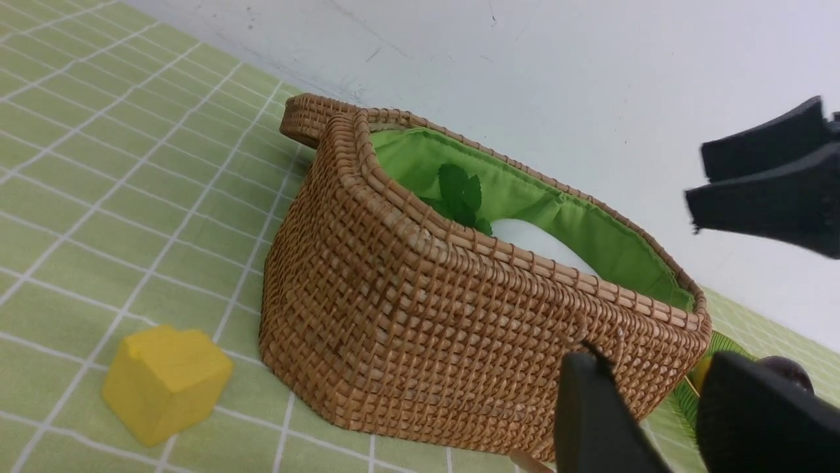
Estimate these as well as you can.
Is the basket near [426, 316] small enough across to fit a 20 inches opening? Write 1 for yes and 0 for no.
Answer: 1
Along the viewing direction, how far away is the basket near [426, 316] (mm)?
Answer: That's 283 millimetres.
